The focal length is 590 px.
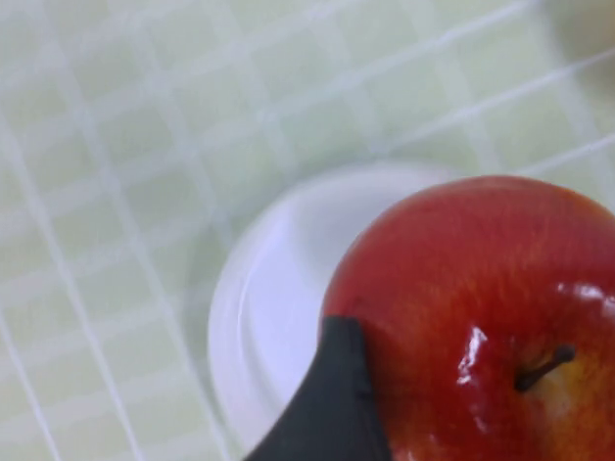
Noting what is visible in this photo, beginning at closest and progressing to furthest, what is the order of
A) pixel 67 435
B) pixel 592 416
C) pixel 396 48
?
pixel 592 416 < pixel 396 48 < pixel 67 435

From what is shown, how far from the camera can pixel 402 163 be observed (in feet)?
1.004

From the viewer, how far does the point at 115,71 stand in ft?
1.094

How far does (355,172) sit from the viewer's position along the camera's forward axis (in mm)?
308

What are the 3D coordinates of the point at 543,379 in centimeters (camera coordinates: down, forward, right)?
(2.5, 10.1, 4.0)

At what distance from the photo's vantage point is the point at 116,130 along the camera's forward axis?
1.094 feet

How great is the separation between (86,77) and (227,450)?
0.319 m

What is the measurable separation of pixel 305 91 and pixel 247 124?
0.036 metres

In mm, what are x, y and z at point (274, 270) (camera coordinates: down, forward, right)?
(21, 313, -17)

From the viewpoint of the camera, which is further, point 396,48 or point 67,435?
point 67,435

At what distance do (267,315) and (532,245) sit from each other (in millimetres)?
225

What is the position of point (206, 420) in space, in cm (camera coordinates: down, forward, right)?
(10.5, 32.8, -5.6)

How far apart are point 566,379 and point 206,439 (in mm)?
265

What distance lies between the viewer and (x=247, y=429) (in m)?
0.305

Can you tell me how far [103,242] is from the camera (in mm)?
335

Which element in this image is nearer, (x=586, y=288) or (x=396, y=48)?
(x=586, y=288)

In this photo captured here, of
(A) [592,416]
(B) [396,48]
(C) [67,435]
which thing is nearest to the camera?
(A) [592,416]

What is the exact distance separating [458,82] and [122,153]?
185 millimetres

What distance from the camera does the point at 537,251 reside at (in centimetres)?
10.2

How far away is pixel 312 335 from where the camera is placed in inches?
12.34

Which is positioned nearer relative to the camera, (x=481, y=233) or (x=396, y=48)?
(x=481, y=233)

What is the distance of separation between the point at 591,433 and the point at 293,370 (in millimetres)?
228

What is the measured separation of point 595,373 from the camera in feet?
0.324
